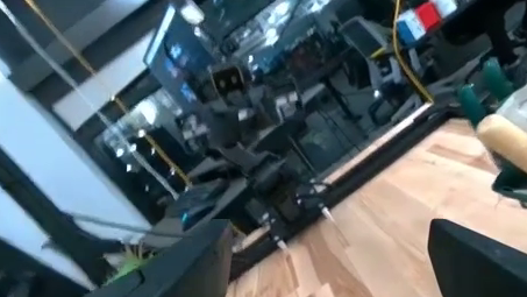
What is the current distance between the fingertips and the wooden handle located at (501, 136), in centimetres? -> 14.0
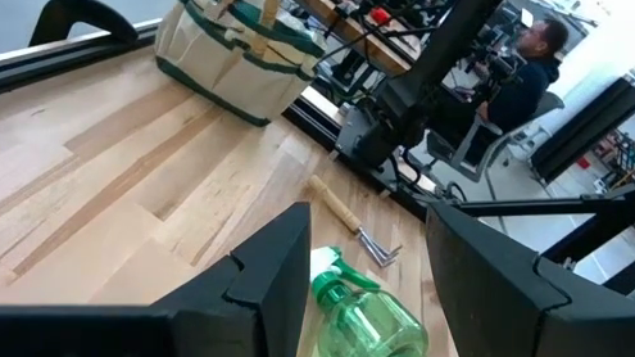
What is the current distance between the fingertips and the bottle located at (371, 335), in centimetres? -> 26.2
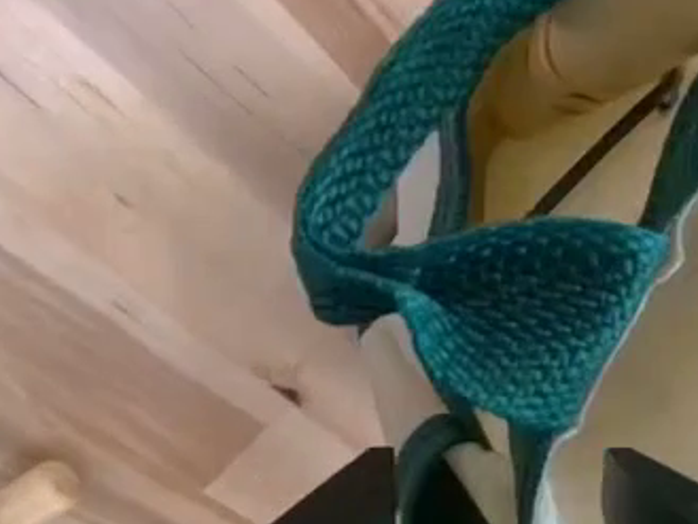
What is the current distance between the fingertips and the wooden handle located at (35, 499), in centimetres? -> 18.4
